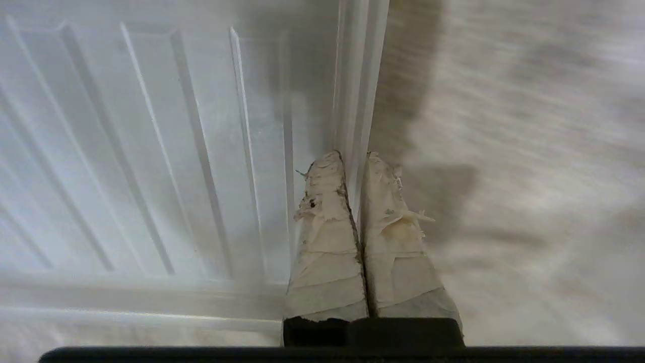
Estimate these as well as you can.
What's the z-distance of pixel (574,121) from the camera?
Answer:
13.1 centimeters.
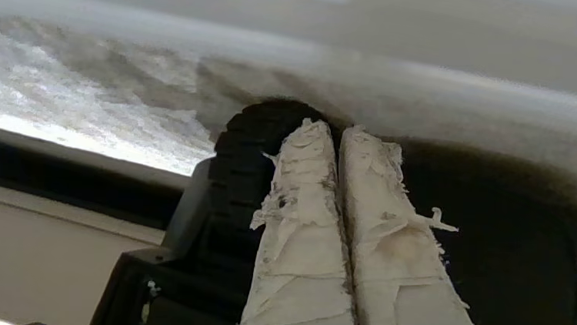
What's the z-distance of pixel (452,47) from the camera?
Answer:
27.3 centimeters.
